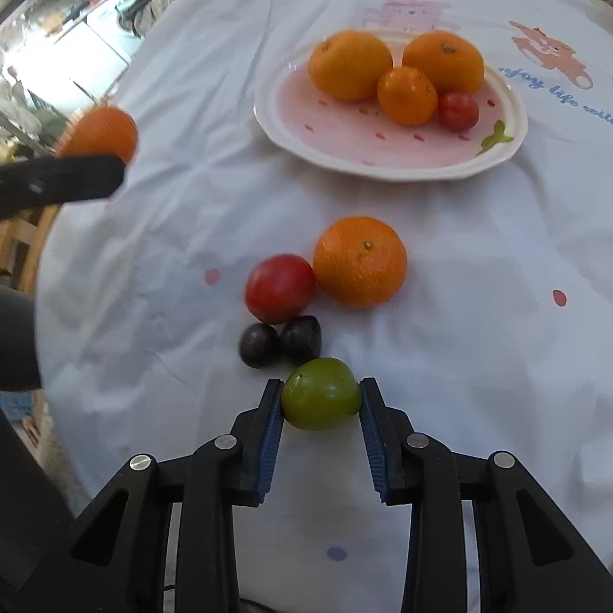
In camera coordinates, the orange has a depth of 4.8 inches.
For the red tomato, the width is 1.4 inches.
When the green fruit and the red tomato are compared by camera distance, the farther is the red tomato.
